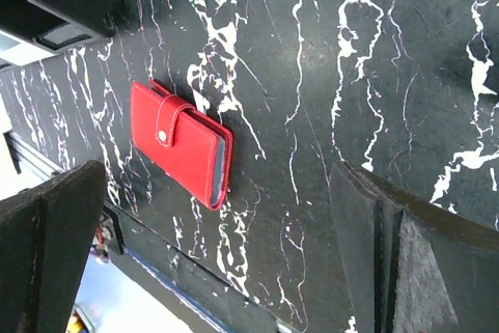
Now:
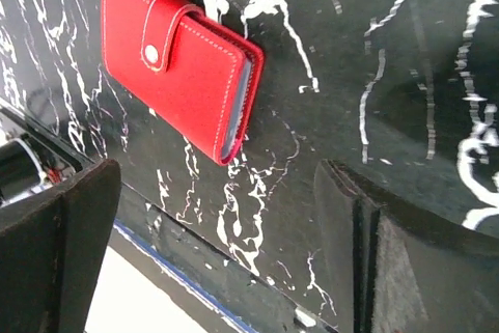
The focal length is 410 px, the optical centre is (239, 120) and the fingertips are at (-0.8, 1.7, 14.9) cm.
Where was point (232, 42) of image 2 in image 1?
[212, 127]
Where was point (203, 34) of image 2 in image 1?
[193, 124]
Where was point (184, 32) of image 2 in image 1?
[181, 122]
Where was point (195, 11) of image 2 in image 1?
[189, 108]
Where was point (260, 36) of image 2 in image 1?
[229, 123]
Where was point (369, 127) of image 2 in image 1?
[296, 180]
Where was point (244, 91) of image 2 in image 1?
[223, 159]
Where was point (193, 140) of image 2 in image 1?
[193, 193]
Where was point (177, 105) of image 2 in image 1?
[180, 169]
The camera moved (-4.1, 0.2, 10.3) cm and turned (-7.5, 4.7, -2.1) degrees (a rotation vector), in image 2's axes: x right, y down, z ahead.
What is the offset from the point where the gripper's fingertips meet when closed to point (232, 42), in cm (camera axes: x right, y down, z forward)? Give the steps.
Same point in image 1: (212, 127)
Lens distortion: small
Corrected for the turn = (212, 127) rotated by (7.5, -4.7, 2.1) degrees = (178, 71)
Parallax in x = 178 - 232 = -54 px
Pixels from centre = 178 - 239 = -61 px
Depth = (focal length * move right - pixels from centre * move ahead) / parallax = (410 * (-4.1) - (-61) * 10.3) / (-54) = (-1681 - (-628.3)) / (-54) = -1052.7 / (-54) = 19.5 cm
Right of the camera = (x - centre x) * depth / focal length = (232 - 239) * 19.5 / 410 = -0.3 cm
Down from the camera = (y - centre y) * depth / focal length = (42 - 120) * 19.5 / 410 = -3.7 cm
Offset = (right, down, depth) - fingertips = (-0.3, -3.7, 19.5) - (-0.8, 1.7, 14.9) = (0.5, -5.4, 4.6) cm
Would the fingertips close on that exact spot? no
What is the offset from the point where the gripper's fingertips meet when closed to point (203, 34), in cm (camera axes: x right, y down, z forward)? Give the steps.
Same point in image 1: (193, 124)
Lens distortion: small
Corrected for the turn = (193, 124) rotated by (7.5, -4.7, 2.1) degrees = (159, 67)
Parallax in x = 159 - 203 = -44 px
Pixels from centre = 159 - 239 = -80 px
Depth = (focal length * move right - pixels from centre * move ahead) / parallax = (410 * (-4.1) - (-80) * 10.3) / (-44) = (-1681 - (-824)) / (-44) = -857 / (-44) = 19.5 cm
Right of the camera = (x - centre x) * depth / focal length = (203 - 239) * 19.5 / 410 = -1.7 cm
Down from the camera = (y - centre y) * depth / focal length = (34 - 120) * 19.5 / 410 = -4.1 cm
Offset = (right, down, depth) - fingertips = (-1.7, -4.1, 19.5) - (-0.8, 1.7, 14.9) = (-0.9, -5.8, 4.6) cm
Would the fingertips close on that exact spot? no
